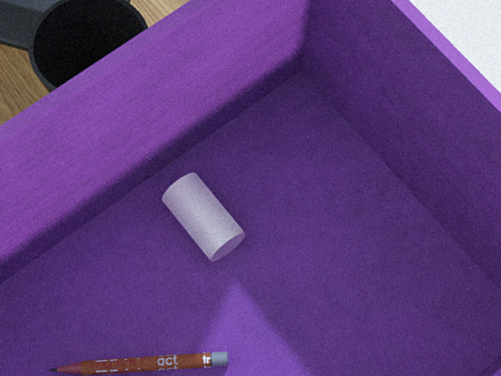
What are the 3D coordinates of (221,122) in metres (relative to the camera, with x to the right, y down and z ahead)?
(-0.021, -0.047, 0.612)

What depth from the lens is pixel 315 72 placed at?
0.61m

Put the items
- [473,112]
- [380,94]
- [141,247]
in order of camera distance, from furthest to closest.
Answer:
[141,247] > [380,94] > [473,112]

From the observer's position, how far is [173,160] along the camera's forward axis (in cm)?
60.7

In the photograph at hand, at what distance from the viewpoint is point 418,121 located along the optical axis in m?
0.53

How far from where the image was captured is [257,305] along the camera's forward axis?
57.3cm

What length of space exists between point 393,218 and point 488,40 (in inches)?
48.60

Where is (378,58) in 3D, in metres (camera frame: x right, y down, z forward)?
(0.078, -0.079, 0.518)

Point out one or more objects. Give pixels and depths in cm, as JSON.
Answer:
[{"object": "pen", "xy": [146, 363], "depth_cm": 55.0}]

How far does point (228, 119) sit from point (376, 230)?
133 mm

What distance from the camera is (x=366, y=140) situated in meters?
0.61

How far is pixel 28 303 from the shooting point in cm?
57.2

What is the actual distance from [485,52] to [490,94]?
1338 mm

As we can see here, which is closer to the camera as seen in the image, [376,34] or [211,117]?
[376,34]

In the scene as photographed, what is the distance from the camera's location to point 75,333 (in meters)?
0.56

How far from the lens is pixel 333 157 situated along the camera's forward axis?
0.61 meters

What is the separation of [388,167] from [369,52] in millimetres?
113

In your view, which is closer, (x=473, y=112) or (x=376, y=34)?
(x=473, y=112)
